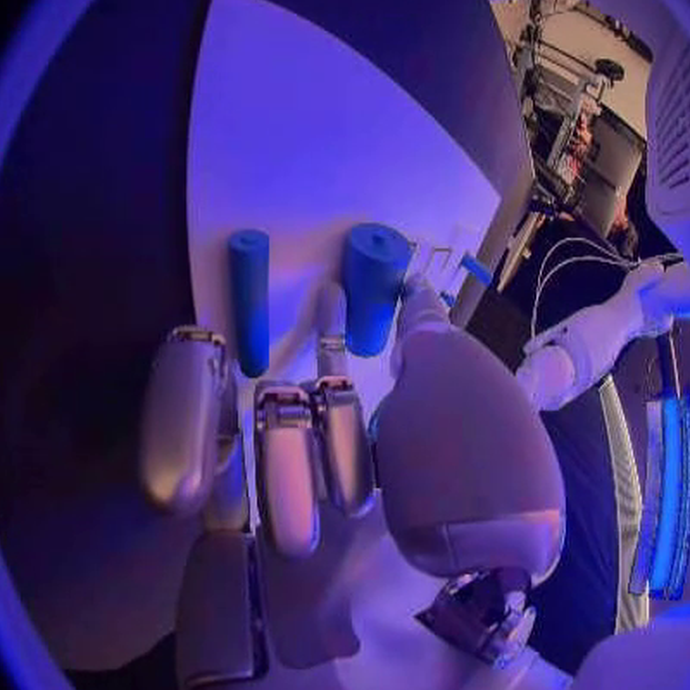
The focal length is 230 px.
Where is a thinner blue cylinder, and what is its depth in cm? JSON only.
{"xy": [249, 299], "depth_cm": 7.3}
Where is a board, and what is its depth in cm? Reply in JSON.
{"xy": [294, 135], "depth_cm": 6.8}
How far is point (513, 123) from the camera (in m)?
0.200
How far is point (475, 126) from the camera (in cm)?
14.8
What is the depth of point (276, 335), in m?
0.117
